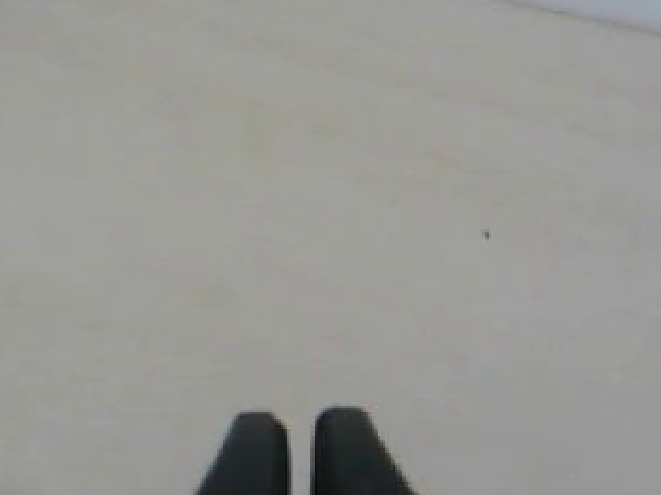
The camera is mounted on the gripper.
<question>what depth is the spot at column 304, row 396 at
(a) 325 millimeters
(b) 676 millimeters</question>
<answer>a</answer>
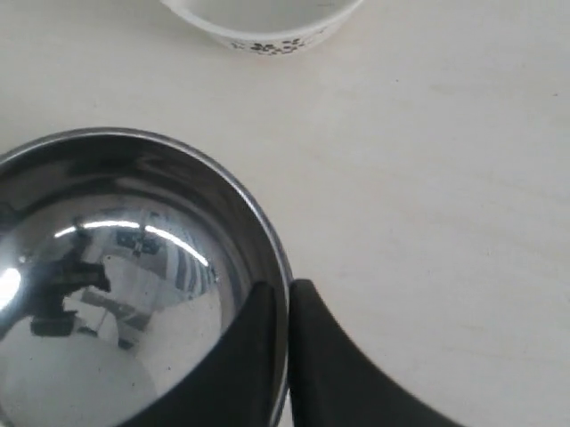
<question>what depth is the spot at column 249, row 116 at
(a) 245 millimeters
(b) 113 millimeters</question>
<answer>a</answer>
